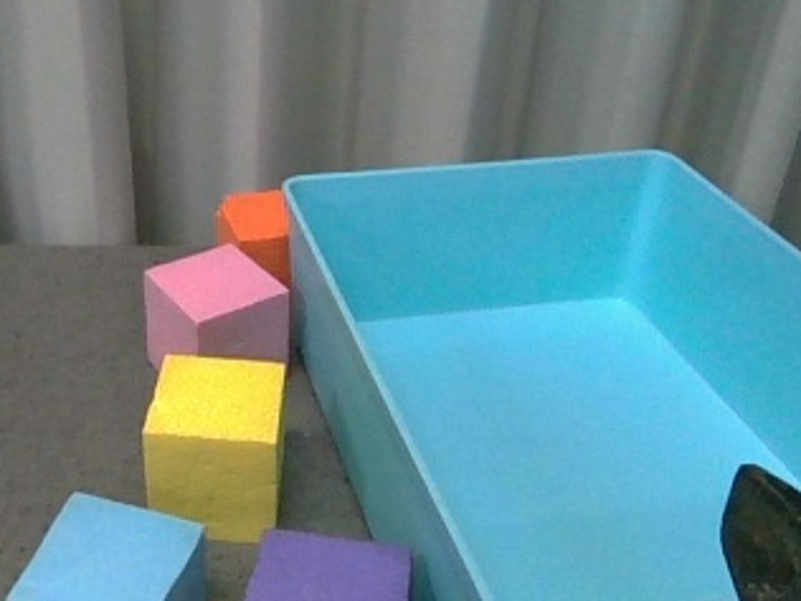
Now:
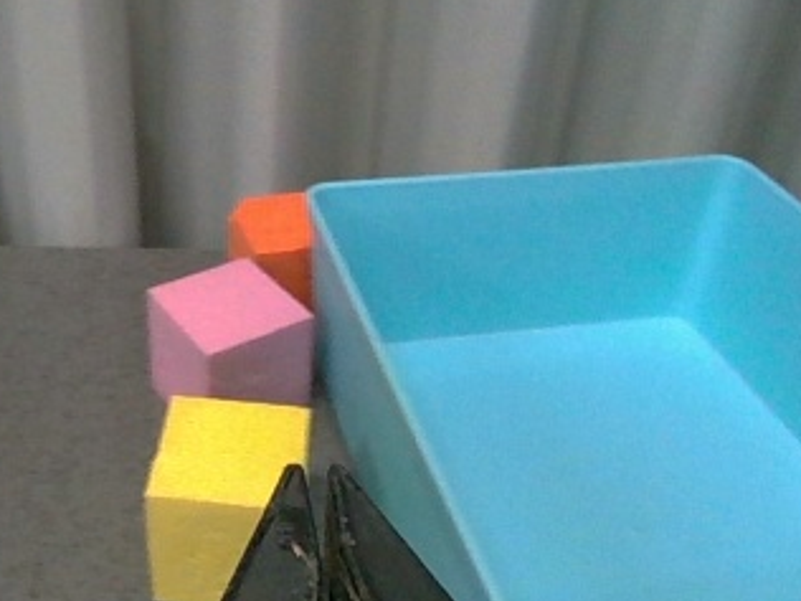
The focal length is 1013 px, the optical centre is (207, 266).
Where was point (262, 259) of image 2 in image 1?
[245, 245]
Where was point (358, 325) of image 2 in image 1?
[330, 298]
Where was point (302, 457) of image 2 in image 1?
[278, 402]
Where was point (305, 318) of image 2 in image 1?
[283, 292]
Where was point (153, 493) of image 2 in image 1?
[149, 431]
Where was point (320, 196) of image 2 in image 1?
[294, 188]
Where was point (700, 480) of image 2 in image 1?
[632, 431]
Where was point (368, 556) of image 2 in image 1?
on the gripper
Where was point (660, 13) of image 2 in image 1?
[598, 27]
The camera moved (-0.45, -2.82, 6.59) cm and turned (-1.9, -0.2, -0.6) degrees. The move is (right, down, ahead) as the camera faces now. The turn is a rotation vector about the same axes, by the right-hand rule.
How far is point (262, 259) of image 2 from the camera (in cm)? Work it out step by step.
Match in image 1: (245, 245)
Lens distortion: small
Without the rotation = (245, 245) rotated by (1.9, 0.2, 0.6) degrees = (249, 212)
Shift in y = 212 - 259 = -47 px
Pixels from centre = 212 - 266 = -54 px
Depth = (focal length * move down - pixels from centre * move ahead) / shift = (1013 * (-2.82) - (-54) * 6.59) / (-47) = (-2856.66 - (-355.86)) / (-47) = -2500.8 / (-47) = 53.2 cm
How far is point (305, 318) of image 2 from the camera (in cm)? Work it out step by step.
Match in image 1: (283, 292)
Lens distortion: small
Without the rotation = (283, 292) rotated by (1.9, 0.2, 0.6) degrees = (286, 259)
Shift in y = 259 - 318 = -59 px
Pixels from centre = 259 - 266 = -7 px
Depth = (focal length * move down - pixels from centre * move ahead) / shift = (1013 * (-2.82) - (-7) * 6.59) / (-59) = (-2856.66 - (-46.13)) / (-59) = -2810.53 / (-59) = 47.6 cm
